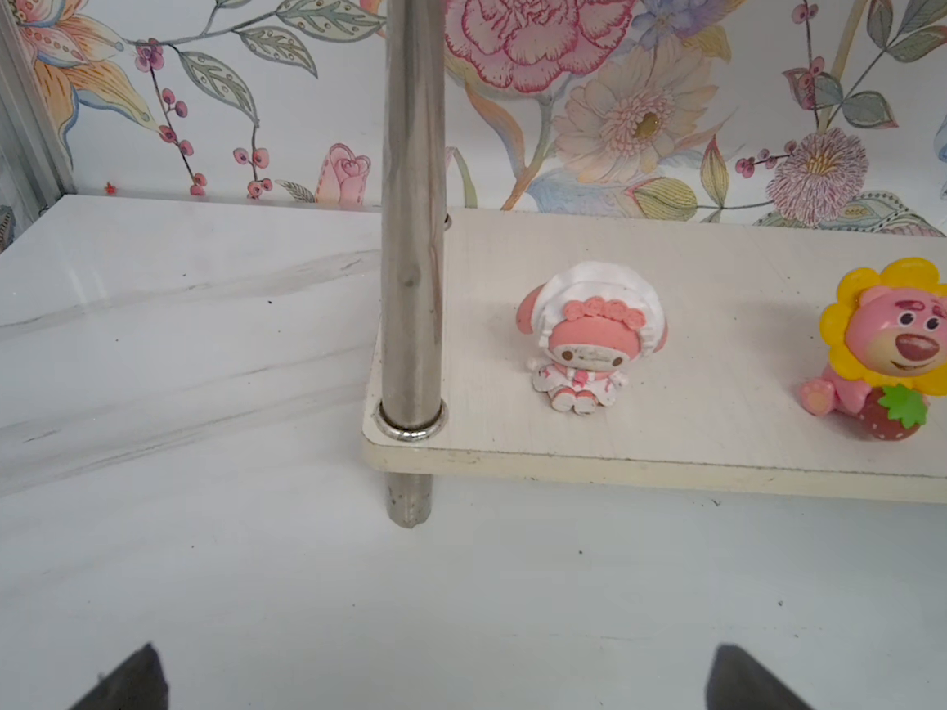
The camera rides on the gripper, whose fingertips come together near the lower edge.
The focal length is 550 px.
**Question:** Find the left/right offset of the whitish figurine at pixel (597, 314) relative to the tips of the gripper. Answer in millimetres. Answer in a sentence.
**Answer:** The side offset from the fingertips to the whitish figurine at pixel (597, 314) works out to 59 millimetres to the right.

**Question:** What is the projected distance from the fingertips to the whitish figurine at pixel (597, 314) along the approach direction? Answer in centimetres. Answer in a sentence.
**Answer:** Moving straight along its axis, the tool tip reaches the level of the whitish figurine at pixel (597, 314) after 13.2 centimetres.

